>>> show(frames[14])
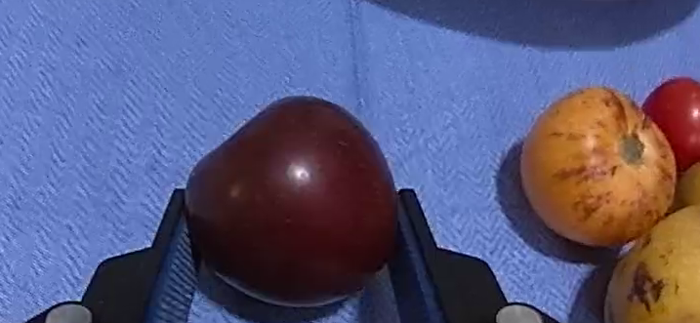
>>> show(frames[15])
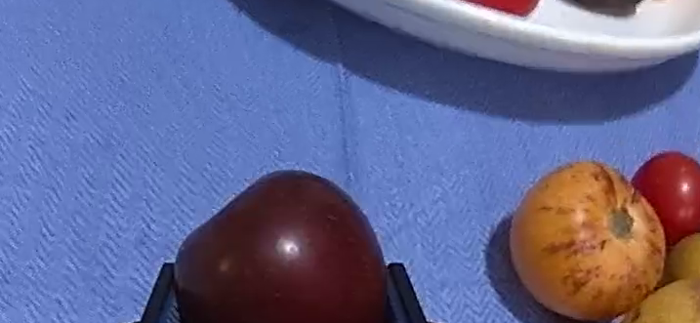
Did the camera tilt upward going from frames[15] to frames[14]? no
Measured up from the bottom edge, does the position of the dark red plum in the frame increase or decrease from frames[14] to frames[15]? decrease
